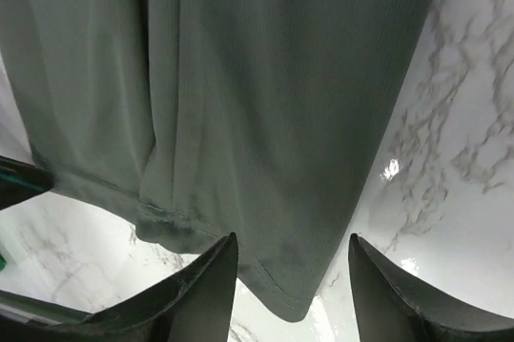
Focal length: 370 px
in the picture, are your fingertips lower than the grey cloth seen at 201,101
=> Yes.
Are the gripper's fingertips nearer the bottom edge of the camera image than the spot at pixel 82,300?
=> No.
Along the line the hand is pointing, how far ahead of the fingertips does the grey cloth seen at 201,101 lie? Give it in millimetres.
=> 56 mm.
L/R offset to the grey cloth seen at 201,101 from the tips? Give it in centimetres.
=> Left 3.9 cm.
